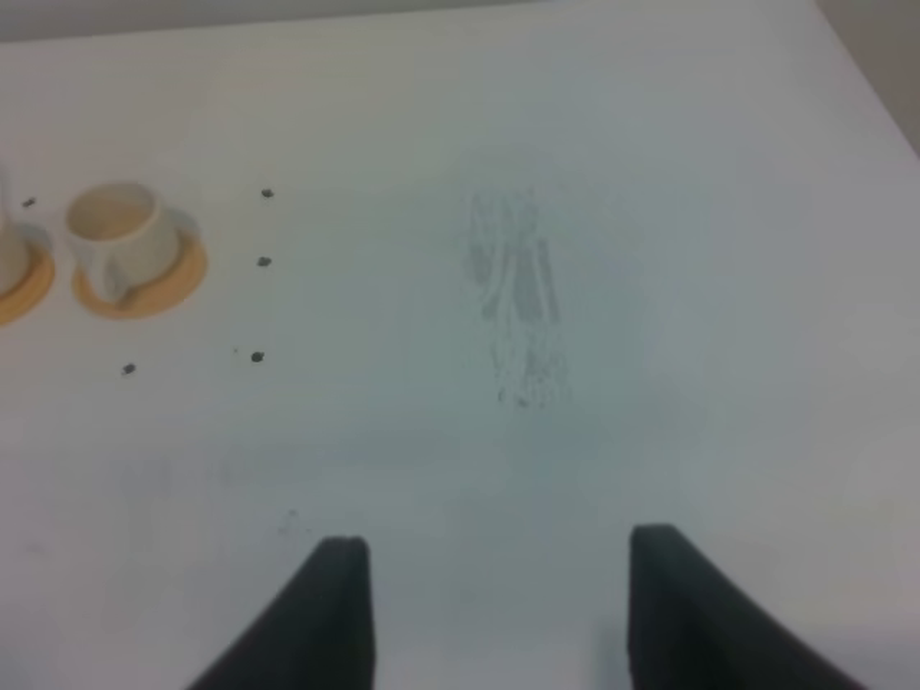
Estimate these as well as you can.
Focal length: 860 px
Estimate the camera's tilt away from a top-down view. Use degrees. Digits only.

41

